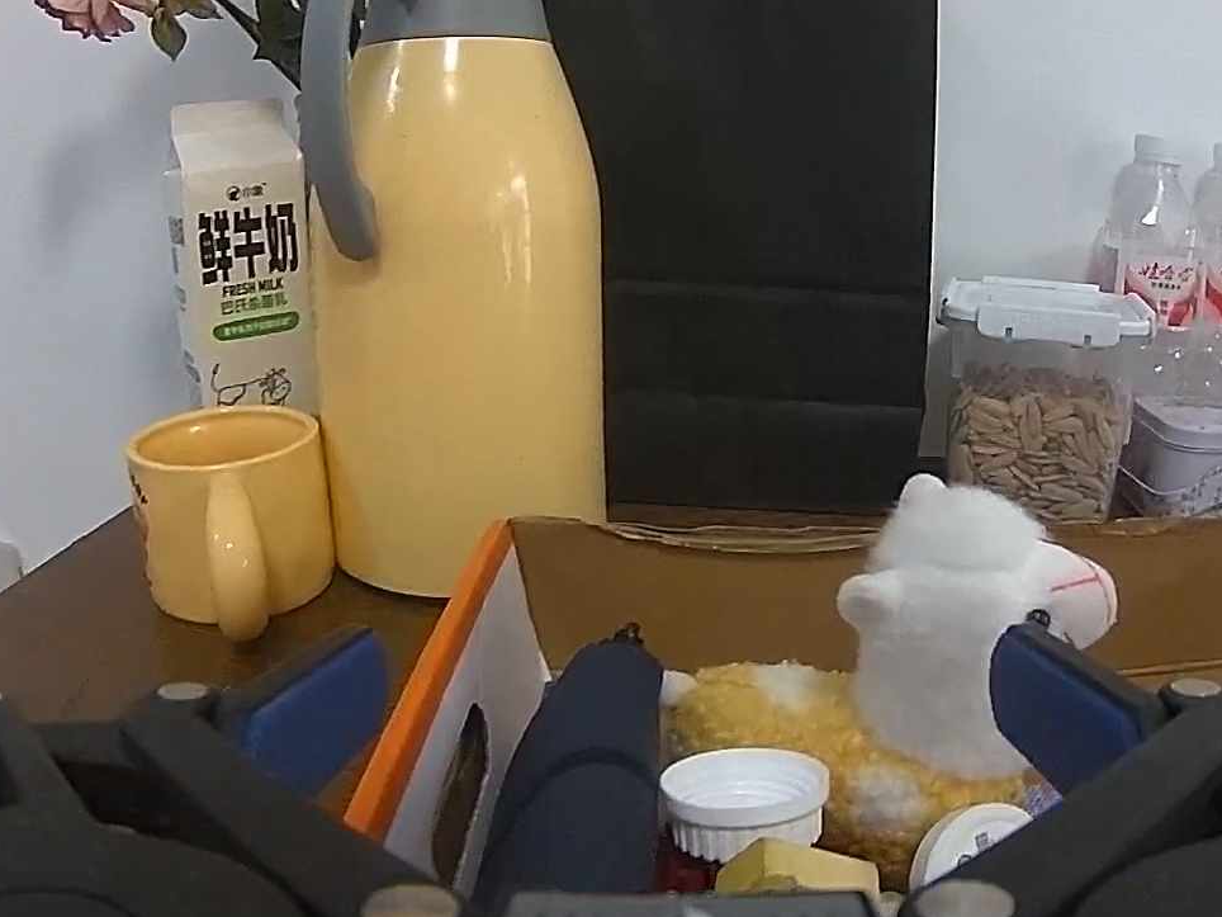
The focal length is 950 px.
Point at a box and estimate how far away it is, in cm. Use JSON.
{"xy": [236, 168], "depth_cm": 46.2}
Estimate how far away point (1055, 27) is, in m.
0.558
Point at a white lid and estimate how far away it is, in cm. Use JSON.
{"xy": [1010, 311], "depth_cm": 47.6}
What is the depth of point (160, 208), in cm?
65.3
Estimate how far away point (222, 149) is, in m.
0.465
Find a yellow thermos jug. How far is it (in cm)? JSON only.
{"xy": [454, 190], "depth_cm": 37.6}
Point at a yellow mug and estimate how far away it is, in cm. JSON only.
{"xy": [228, 488], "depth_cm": 35.1}
